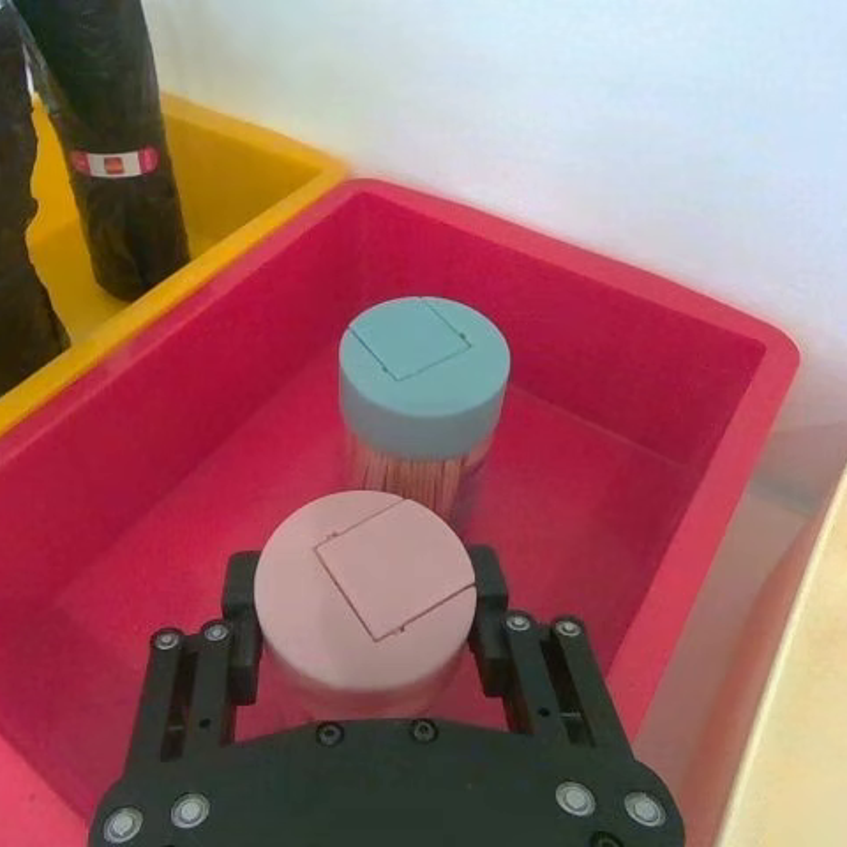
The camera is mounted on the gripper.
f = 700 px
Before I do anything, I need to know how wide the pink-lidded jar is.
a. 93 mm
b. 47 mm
b
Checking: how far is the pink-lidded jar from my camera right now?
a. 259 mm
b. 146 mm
b
